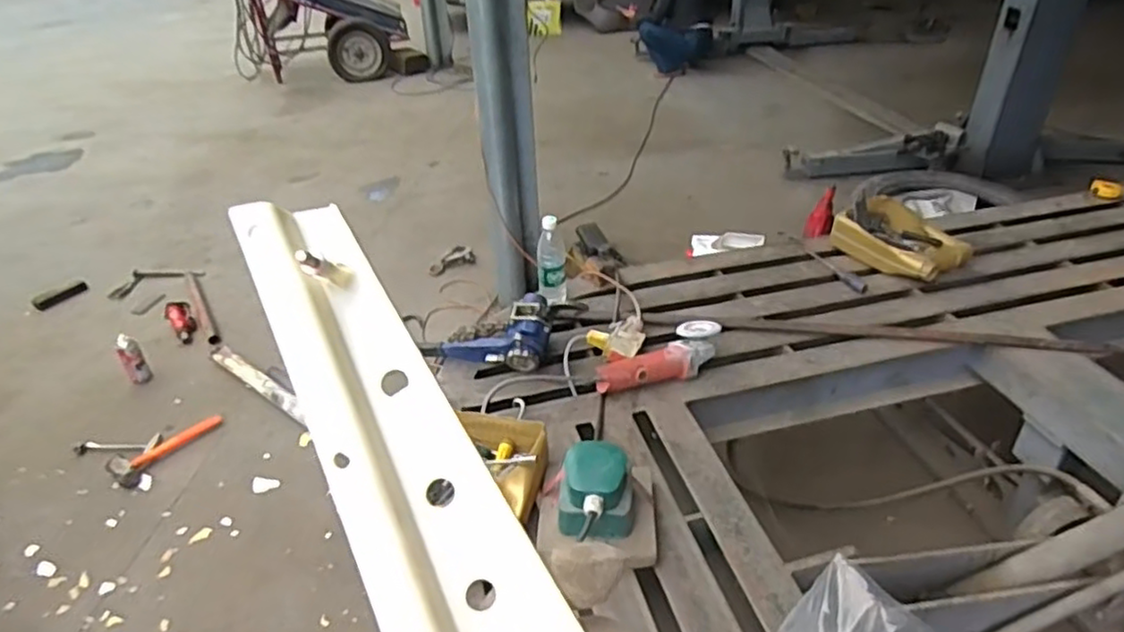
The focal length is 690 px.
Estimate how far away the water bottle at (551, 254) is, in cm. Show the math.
Endpoints: (550, 214), (553, 305)
True span ≈ 21.3 cm
Apparent span = sqrt((553 - 550)^2 + (305 - 214)^2) = 91 px
Depth = focal length * true span / apparent span = 690 * 21.3 / 91 = 161.5 cm
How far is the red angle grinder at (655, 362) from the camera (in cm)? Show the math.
Endpoints: (597, 391), (720, 327)
True span ≈ 29.0 cm
Apparent span = sqrt((720 - 597)^2 + (391 - 327)^2) = 139 px
Depth = focal length * true span / apparent span = 690 * 29.0 / 139 = 144.0 cm
